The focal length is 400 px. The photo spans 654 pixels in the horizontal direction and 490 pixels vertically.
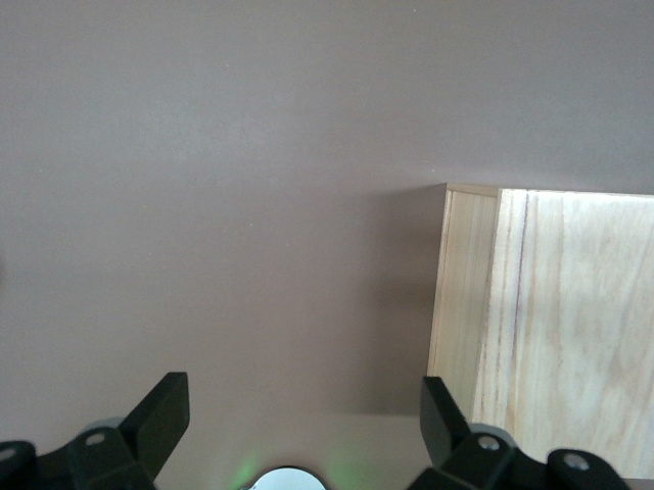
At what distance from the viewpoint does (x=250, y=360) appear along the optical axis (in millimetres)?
684

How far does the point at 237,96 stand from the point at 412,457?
0.690m

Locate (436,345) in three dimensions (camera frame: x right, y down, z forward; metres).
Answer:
(0.175, 0.158, 0.649)

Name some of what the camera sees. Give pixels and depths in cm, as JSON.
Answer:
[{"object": "box", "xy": [572, 327], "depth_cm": 44.6}]

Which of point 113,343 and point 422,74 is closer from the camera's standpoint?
point 422,74

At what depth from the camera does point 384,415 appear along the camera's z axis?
70.1 cm

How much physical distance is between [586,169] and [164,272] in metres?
0.703

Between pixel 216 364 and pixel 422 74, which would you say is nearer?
pixel 422 74

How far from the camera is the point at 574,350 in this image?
45.2cm

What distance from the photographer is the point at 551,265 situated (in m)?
0.433

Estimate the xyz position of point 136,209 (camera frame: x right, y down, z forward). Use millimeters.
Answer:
(-314, -64, 639)

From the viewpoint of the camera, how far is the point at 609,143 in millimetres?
617

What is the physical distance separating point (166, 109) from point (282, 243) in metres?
0.275

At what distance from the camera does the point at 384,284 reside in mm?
658

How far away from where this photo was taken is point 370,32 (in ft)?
1.936

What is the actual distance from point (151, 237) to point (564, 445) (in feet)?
2.146

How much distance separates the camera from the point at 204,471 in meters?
0.723

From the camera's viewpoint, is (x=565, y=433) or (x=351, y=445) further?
(x=351, y=445)
